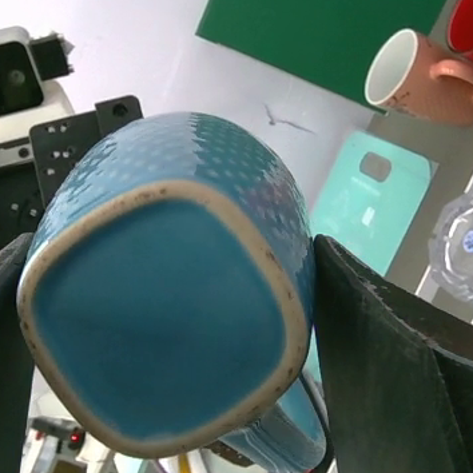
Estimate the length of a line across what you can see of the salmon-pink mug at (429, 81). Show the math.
Real span ≈ 7.1 cm
Edges: (420, 116), (439, 45)
Span in pixels = √((439 − 420)² + (116 − 45)²) = 73 px
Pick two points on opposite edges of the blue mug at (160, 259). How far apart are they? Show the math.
Real span ≈ 7.3 cm
Edges: (113, 134), (225, 433)
Span in pixels = √((225 − 113)² + (433 − 134)²) = 319 px
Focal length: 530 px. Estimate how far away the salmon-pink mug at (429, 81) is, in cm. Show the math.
Distance = focal length × real span / span in pixels = 530 × 7.1 / 73 = 51.5 cm
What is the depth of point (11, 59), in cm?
27.6
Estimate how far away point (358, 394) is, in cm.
9.4
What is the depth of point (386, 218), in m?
0.63
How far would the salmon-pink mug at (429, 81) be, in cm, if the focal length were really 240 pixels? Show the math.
Distance = focal length × real span / span in pixels = 240 × 7.1 / 73 = 23.3 cm
